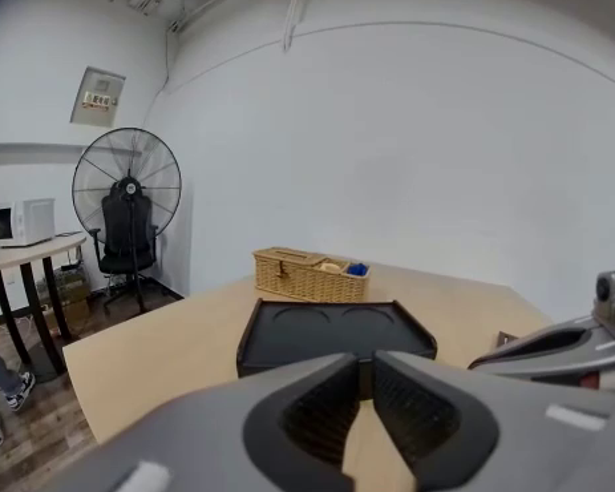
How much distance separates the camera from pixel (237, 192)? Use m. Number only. 1.320
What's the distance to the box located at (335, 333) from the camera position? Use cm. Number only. 25.1
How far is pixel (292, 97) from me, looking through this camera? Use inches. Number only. 41.7
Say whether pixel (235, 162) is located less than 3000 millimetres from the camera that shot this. yes
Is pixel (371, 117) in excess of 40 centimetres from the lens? yes
